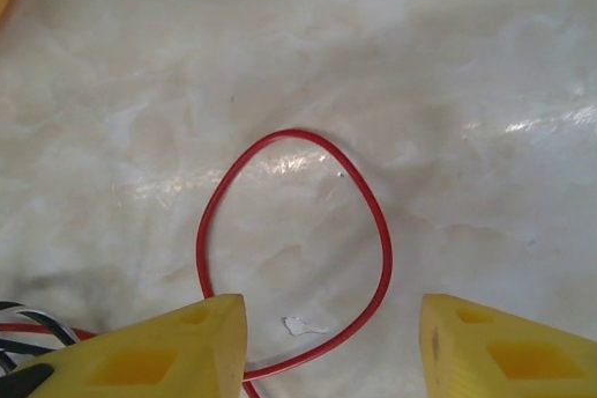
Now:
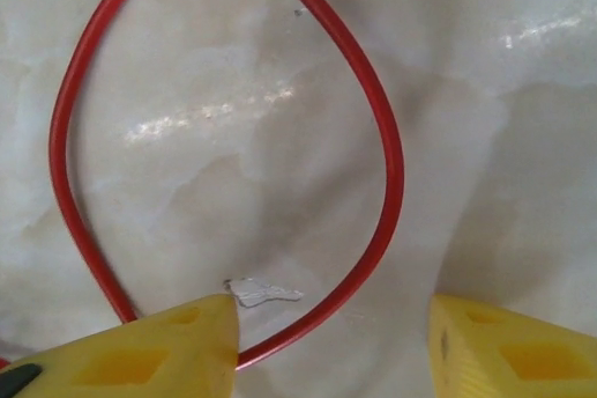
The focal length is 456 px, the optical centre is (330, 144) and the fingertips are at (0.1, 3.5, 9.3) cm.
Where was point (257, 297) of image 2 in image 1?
[300, 330]
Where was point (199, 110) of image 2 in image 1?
[281, 219]
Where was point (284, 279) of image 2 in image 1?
[317, 320]
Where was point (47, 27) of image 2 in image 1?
[204, 165]
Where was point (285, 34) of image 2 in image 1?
[333, 184]
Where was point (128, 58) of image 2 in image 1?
[247, 187]
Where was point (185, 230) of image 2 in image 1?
[263, 285]
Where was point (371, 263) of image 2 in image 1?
[372, 309]
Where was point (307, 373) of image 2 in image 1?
[325, 379]
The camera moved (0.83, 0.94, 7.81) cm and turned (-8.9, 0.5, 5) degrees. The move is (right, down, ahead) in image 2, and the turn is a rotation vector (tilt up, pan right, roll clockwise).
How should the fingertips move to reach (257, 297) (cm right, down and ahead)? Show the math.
In image 1: (300, 330)
Lens distortion: small
Corrected for the turn = (300, 330) rotated by (8.9, -0.5, -5) degrees = (310, 254)
Shift in x = 310 - 257 = 53 px
Pixels from centre = 310 - 330 = -20 px
Depth = (focal length * move right - pixels from centre * move ahead) / shift = (456 * 0.83 - (-20) * 7.81) / 53 = (378.48 - (-156.2)) / 53 = 534.68 / 53 = 10.1 cm
Right of the camera = (x - centre x) * depth / focal length = (257 - 330) * 10.1 / 456 = -1.6 cm
Down from the camera = (y - centre y) * depth / focal length = (297 - 144) * 10.1 / 456 = 3.4 cm
Offset = (right, down, depth) - fingertips = (-1.6, 3.4, 10.1) - (0.1, 3.5, 9.3) = (-1.7, -0.1, 0.8) cm
Between the fingers? maybe
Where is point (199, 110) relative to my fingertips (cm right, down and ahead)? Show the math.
In image 1: (281, 219)
Lens distortion: small
Corrected for the turn = (281, 219) rotated by (8.9, -0.5, -5) degrees = (281, 152)
Shift in x = 281 - 199 = 82 px
Pixels from centre = 281 - 330 = -49 px
Depth = (focal length * move right - pixels from centre * move ahead) / shift = (456 * 0.83 - (-49) * 7.81) / 82 = (378.48 - (-382.69)) / 82 = 761.17 / 82 = 9.3 cm
Right of the camera = (x - centre x) * depth / focal length = (199 - 330) * 9.3 / 456 = -2.7 cm
Down from the camera = (y - centre y) * depth / focal length = (110 - 144) * 9.3 / 456 = -0.7 cm
Offset = (right, down, depth) - fingertips = (-2.7, -0.7, 9.3) - (0.1, 3.5, 9.3) = (-2.8, -4.2, 0.0) cm
Between the fingers? no
